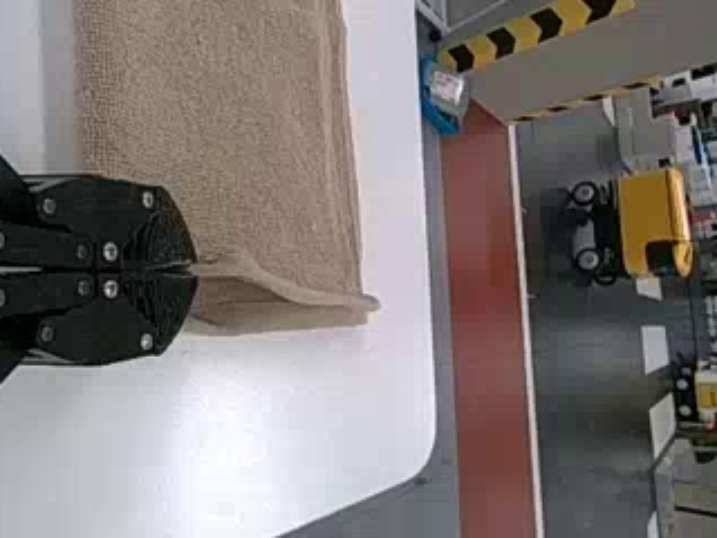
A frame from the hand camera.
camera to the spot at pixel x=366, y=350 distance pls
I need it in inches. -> Roughly 13.0 in
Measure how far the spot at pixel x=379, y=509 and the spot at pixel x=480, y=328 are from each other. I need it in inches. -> Roughly 41.1 in
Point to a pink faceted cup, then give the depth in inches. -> No pink faceted cup in view, so I can't say.
